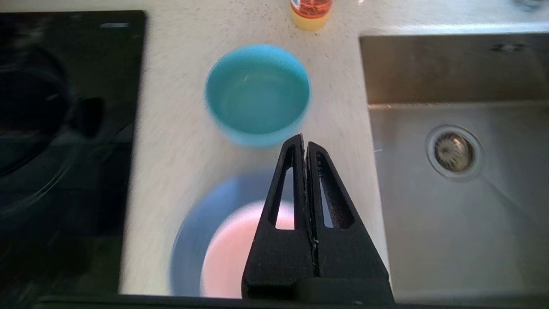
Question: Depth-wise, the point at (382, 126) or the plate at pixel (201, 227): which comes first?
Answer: The closer one is the plate at pixel (201, 227).

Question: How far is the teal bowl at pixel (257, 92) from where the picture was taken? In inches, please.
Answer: 12.2 in.

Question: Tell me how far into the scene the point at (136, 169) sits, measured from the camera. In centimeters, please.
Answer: It's about 28.4 cm away.

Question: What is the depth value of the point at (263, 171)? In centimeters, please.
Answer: Approximately 28.6 cm.

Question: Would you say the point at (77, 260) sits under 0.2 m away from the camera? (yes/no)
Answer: no

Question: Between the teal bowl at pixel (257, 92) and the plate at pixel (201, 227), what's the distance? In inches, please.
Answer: It's about 6.1 in.

